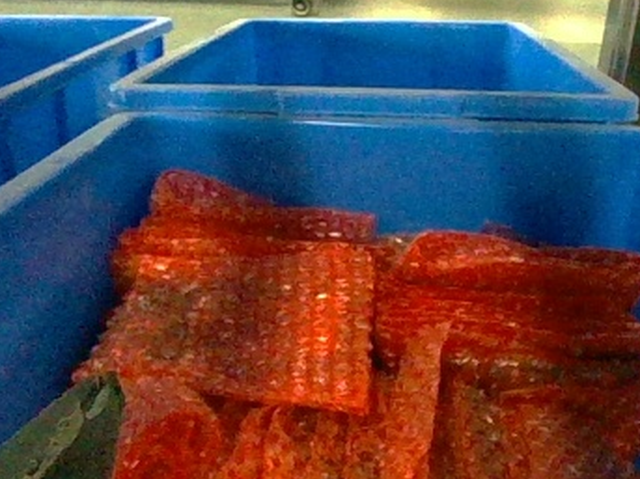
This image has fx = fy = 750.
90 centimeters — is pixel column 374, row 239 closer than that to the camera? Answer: Yes
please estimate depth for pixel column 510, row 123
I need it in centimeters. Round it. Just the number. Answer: 49
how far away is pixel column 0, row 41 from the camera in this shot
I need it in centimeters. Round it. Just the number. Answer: 95
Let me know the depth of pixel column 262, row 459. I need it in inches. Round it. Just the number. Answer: 12
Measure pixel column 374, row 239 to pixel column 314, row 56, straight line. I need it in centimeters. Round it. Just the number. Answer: 52
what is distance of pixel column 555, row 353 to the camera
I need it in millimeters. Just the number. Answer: 379
